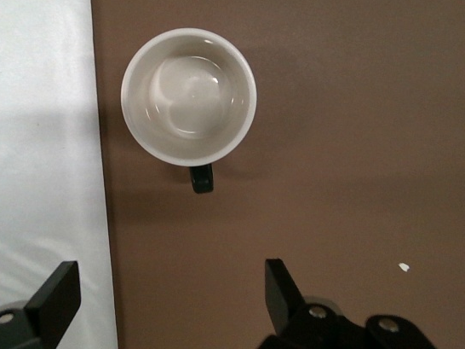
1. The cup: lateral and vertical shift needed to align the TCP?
0.3 in to the right, 3.7 in up.
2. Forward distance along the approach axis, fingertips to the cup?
About 6.3 in.
